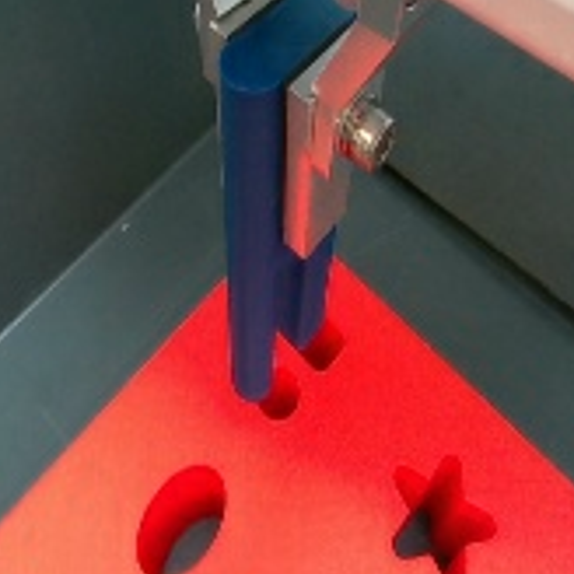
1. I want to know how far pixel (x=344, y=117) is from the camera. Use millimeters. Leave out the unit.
111
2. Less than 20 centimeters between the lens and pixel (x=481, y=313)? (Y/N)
N.
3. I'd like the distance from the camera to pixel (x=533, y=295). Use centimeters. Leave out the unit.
30.3
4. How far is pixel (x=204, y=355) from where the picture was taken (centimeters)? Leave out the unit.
22.8
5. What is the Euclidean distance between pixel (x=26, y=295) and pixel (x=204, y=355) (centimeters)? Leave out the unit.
12.8
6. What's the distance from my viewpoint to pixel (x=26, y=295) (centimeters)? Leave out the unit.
29.2
